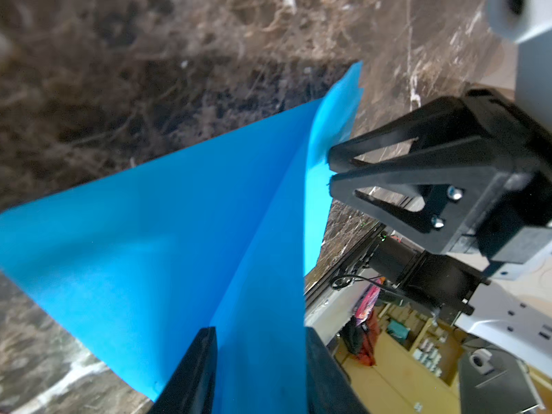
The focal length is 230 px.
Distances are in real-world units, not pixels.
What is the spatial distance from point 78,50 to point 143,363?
0.496 ft

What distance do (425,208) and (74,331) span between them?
0.615ft

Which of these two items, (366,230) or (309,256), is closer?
(309,256)

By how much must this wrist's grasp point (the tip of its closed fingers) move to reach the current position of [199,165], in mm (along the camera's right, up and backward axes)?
(-25, 68, -5)

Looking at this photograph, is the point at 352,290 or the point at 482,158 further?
the point at 352,290

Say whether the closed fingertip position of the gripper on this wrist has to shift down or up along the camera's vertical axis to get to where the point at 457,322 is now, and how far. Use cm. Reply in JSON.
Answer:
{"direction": "down", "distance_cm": 10.5}

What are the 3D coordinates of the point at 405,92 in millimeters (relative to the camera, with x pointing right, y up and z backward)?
(119, 99, -227)

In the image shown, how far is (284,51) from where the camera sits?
10.4cm

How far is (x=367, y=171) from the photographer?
13.9cm

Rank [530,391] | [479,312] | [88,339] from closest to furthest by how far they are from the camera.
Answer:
[88,339] < [479,312] < [530,391]

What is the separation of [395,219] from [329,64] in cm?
9.1

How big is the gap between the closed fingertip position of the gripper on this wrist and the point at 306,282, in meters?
0.21

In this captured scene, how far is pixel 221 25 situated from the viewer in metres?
0.08

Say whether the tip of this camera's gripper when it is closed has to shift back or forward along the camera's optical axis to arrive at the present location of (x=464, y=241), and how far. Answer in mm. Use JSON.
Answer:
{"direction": "forward", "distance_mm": 42}

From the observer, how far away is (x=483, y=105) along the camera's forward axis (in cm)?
14.0

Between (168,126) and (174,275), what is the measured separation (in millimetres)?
72

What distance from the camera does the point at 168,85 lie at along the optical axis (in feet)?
0.25

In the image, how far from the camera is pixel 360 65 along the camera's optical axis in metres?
0.15

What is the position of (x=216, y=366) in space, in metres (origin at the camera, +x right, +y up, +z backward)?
(-0.023, -0.059, -0.089)

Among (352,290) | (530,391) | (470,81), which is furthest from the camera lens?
(530,391)

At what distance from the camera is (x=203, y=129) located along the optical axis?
0.09 metres

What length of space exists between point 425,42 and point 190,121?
0.715 feet

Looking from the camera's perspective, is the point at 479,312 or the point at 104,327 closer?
the point at 104,327

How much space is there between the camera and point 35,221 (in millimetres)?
65

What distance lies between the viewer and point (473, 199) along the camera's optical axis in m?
0.12

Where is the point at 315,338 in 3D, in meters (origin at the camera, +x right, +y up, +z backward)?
(0.014, -0.046, -0.087)
